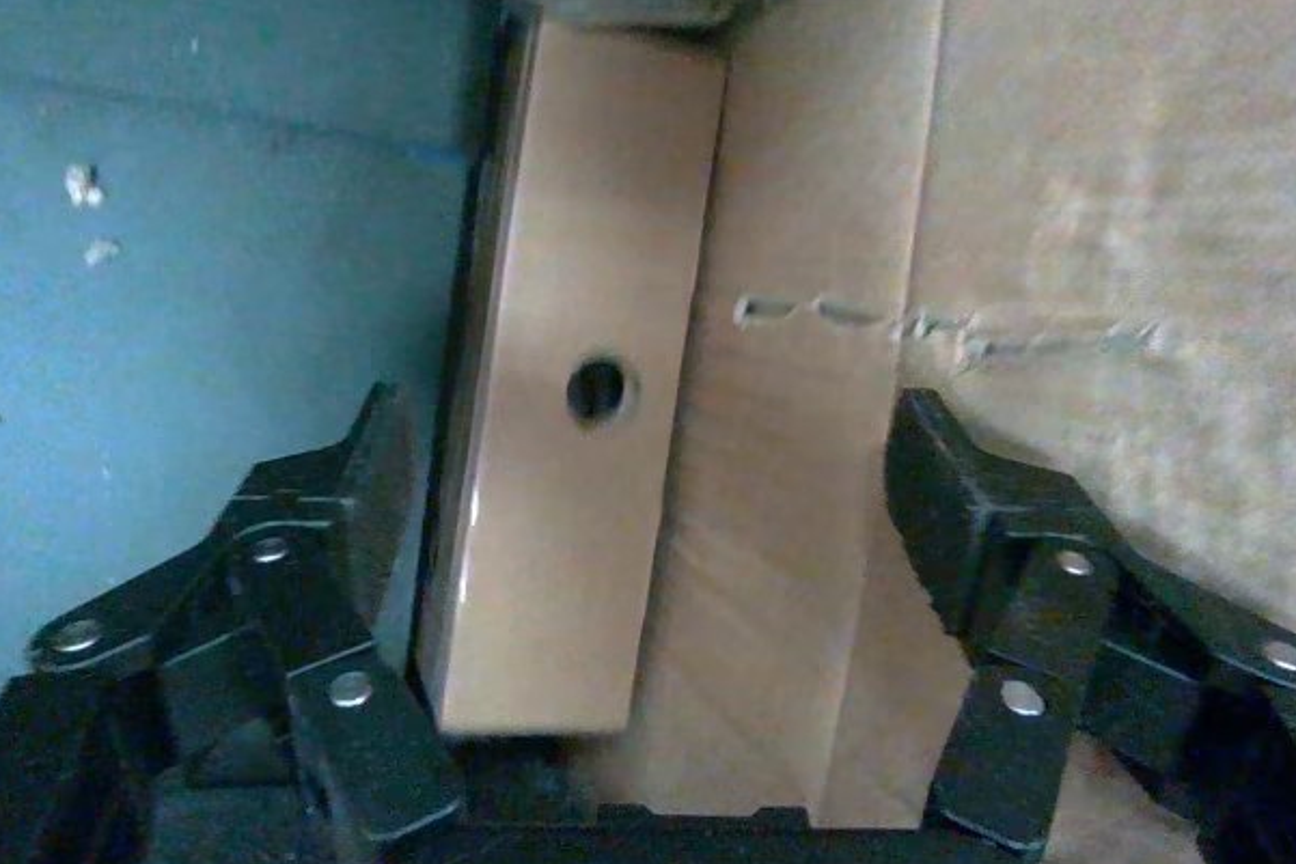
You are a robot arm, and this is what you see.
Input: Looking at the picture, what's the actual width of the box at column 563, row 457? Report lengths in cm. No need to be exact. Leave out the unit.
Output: 5
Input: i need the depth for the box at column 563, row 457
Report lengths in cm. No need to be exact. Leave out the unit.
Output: 22
